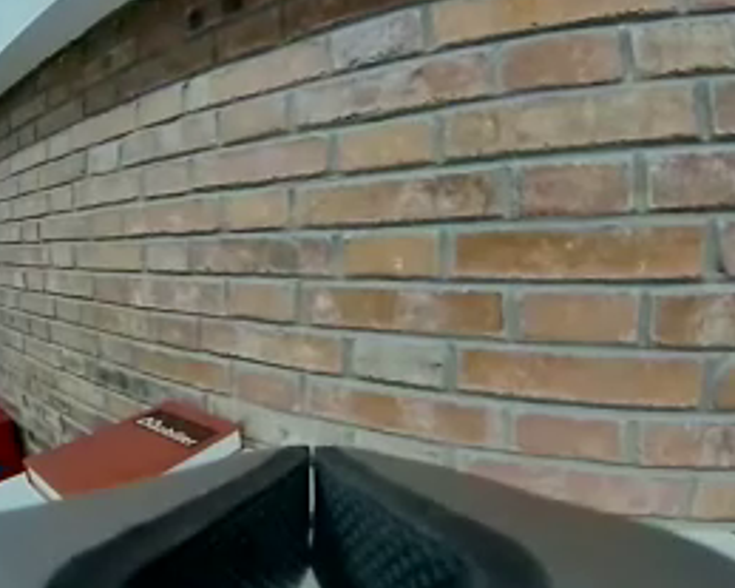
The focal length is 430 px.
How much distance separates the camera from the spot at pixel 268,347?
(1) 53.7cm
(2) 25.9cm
1
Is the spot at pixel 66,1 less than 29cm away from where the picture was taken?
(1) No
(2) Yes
1
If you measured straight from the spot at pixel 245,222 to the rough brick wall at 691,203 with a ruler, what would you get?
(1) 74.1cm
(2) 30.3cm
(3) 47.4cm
3
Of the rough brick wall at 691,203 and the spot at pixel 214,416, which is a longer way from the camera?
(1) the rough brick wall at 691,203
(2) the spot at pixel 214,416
2
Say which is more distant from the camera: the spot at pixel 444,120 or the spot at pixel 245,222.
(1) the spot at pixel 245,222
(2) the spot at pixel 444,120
1
